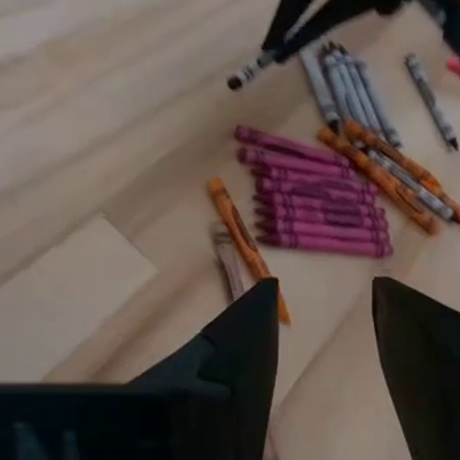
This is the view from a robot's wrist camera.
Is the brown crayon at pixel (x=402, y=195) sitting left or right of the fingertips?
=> right
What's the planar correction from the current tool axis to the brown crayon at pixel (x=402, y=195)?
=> 6.6 cm right; 2.8 cm down
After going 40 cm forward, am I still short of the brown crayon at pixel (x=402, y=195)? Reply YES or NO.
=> NO
